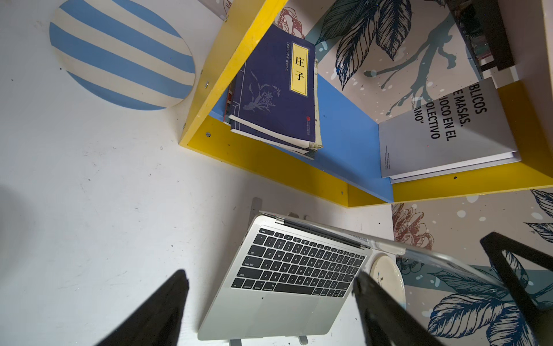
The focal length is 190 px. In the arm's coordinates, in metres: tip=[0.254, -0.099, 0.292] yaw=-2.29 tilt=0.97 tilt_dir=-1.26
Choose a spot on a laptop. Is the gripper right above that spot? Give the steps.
Laptop: at (278, 311)
Spot straight below the gripper: (167, 250)
Error right in the image ≈ 0.189 m
Error up in the image ≈ -0.102 m
Image right, in the arm's axes = (cos(yaw), sin(yaw)) = (cos(-2.29), sin(-2.29)) = (-0.659, -0.752)
Image up, in the arm's axes = (-sin(yaw), cos(yaw)) = (0.752, -0.659)
Move = error right × image right + error up × image up = 0.189 × (-0.659, -0.752) + (-0.102) × (0.752, -0.659) = (-0.201, -0.075) m
Goal = tip + move = (0.254, -0.099) + (-0.201, -0.075) = (0.053, -0.174) m
Length of the move = √((-0.201)² + (-0.075)²) = 0.215 m
Lined up (within 0.02 m)? 0.215 ≥ 0.02, so no
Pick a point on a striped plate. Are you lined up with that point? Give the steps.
Striped plate: at (119, 57)
Spot straight below the gripper: (167, 250)
Error right in the image ≈ -0.119 m
Error up in the image ≈ 0.292 m
Image right, in the arm's axes = (cos(yaw), sin(yaw)) = (cos(-2.29), sin(-2.29)) = (-0.659, -0.752)
Image up, in the arm's axes = (-sin(yaw), cos(yaw)) = (0.752, -0.659)
Move = error right × image right + error up × image up = -0.119 × (-0.659, -0.752) + 0.292 × (0.752, -0.659) = (0.298, -0.103) m
Goal = tip + move = (0.254, -0.099) + (0.298, -0.103) = (0.552, -0.202) m
Length of the move = √(0.298² + (-0.103)²) = 0.315 m
Lined up (within 0.02 m)? 0.315 ≥ 0.02, so no
